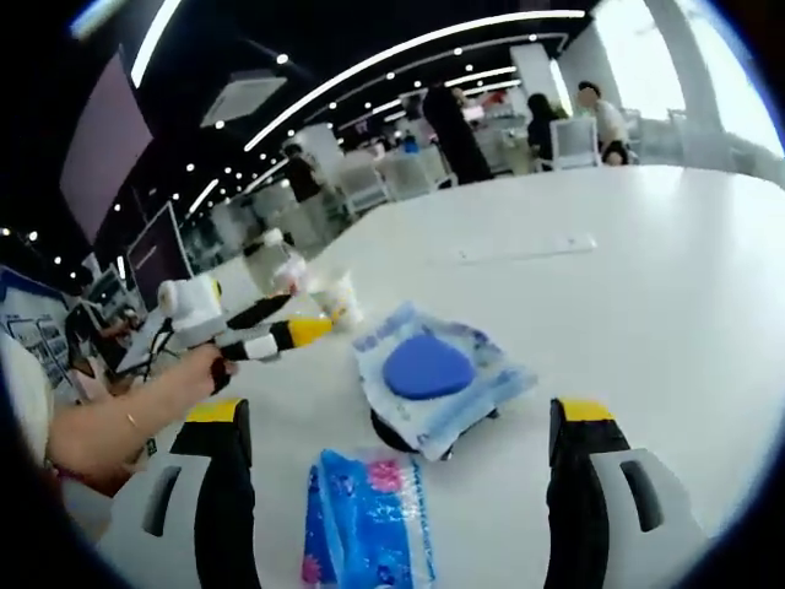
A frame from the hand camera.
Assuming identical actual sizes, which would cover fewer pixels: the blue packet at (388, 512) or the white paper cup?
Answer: the white paper cup
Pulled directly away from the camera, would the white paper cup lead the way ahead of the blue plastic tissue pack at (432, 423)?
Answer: yes
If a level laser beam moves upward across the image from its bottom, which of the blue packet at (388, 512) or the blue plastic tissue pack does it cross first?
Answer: the blue packet
